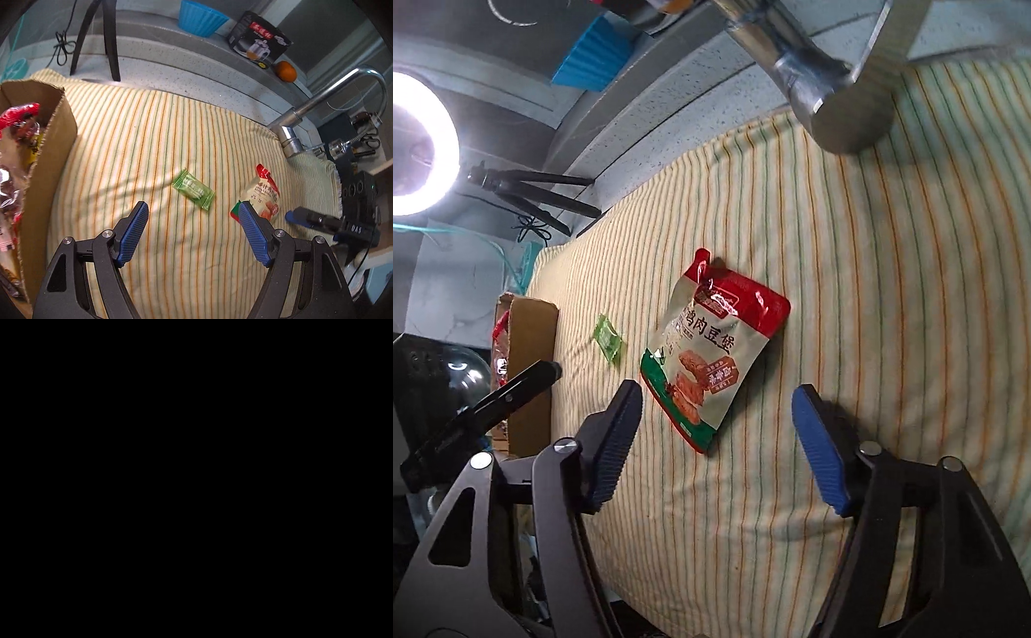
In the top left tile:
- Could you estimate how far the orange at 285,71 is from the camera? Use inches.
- Approximately 12.1 in.
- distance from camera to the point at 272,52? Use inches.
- Its depth is about 9.8 in.
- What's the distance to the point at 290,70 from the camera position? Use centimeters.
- I'd estimate 30.0 cm.
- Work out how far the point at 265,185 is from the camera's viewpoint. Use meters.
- It's 0.200 m away.
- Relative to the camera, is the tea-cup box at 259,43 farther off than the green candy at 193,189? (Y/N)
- Y
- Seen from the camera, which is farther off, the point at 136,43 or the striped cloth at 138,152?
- The farther one is the point at 136,43.
